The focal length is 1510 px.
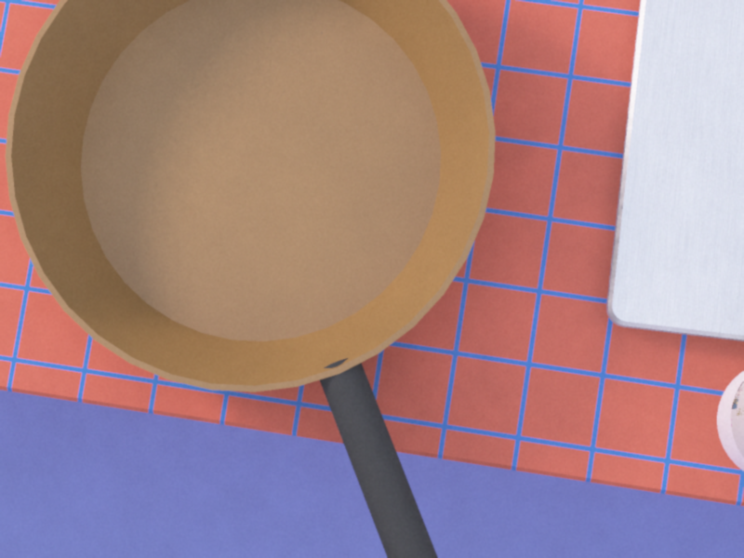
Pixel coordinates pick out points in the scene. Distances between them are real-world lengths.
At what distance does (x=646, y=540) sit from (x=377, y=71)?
70.6cm

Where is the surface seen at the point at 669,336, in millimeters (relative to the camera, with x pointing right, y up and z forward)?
(149, -29, 755)

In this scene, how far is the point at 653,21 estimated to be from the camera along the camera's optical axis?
0.759 m

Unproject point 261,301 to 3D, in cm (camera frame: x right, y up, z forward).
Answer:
(-5.6, -1.2, 76.6)

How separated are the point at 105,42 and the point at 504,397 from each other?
273 mm

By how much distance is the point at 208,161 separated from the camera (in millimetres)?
776

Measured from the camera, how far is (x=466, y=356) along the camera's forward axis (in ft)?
2.494

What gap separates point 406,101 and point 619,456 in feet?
0.684

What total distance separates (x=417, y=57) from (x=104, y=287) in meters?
0.197

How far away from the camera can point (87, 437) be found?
138.8cm

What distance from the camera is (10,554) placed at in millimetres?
1380

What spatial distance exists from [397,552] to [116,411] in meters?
0.739

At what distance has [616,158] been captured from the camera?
2.513 feet

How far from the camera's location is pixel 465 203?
0.736 m

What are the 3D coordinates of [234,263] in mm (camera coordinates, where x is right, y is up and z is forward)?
(-70, 8, 769)

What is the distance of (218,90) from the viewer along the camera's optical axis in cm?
77.9

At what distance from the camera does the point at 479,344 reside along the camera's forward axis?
0.760 meters
